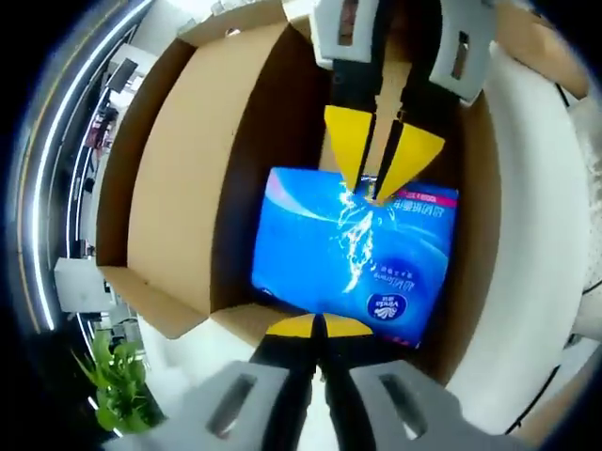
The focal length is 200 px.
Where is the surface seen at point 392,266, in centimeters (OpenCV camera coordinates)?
(4.2, 2.0, 9.9)

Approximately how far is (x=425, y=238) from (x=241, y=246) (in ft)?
0.410

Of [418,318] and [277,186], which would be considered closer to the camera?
[418,318]

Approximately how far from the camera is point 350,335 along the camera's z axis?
0.079m

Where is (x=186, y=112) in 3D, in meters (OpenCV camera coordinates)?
(-0.122, -0.110, 0.134)

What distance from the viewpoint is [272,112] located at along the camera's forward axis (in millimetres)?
144

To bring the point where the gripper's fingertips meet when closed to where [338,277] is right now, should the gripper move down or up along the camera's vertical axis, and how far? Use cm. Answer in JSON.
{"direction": "up", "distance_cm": 2.2}

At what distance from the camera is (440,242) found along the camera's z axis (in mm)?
89

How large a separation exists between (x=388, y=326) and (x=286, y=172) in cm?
12.3

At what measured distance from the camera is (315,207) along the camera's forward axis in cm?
12.5

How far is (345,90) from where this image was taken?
70mm

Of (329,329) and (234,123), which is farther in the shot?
(234,123)

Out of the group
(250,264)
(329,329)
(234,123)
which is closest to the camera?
(329,329)

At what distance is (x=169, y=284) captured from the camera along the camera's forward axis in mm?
128

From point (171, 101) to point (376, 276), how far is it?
10.08 inches

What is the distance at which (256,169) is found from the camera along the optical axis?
144mm

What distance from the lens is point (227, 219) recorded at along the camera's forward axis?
0.129 metres

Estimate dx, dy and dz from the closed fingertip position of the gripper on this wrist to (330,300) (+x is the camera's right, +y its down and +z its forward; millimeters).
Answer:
(12, -7, -10)

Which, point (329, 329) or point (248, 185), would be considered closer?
point (329, 329)

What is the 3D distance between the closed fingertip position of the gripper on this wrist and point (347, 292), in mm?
29

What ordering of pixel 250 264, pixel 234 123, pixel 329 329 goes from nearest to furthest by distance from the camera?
pixel 329 329 < pixel 234 123 < pixel 250 264

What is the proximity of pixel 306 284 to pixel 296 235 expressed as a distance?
0.032 meters

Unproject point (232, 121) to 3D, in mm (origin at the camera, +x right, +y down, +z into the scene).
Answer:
(-62, -80, 123)

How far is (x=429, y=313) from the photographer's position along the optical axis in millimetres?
88

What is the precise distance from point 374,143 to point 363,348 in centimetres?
16.8

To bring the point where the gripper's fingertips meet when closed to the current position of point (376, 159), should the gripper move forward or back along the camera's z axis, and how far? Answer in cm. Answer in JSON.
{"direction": "forward", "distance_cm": 4.3}

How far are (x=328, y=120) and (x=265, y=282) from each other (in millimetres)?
115
